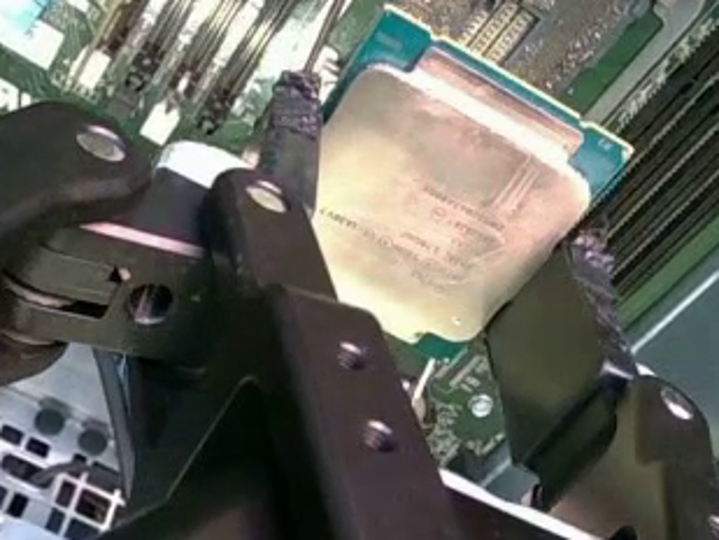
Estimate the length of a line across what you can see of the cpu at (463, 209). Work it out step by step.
Physical size ≈ 4.2 cm
Edge pixels: (321, 126), (544, 257)
Size in pixels = √((544 − 321)² + (257 − 126)²) = 259 px
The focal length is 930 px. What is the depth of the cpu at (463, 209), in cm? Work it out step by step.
Distance = focal length × physical size ÷ size in pixels = 930 × 4.2 ÷ 259 = 15.1 cm
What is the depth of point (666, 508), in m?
0.094
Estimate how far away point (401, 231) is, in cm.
14.6
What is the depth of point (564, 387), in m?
0.133
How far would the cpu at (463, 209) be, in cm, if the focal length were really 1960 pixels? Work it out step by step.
Distance = focal length × physical size ÷ size in pixels = 1960 × 4.2 ÷ 259 = 31.8 cm
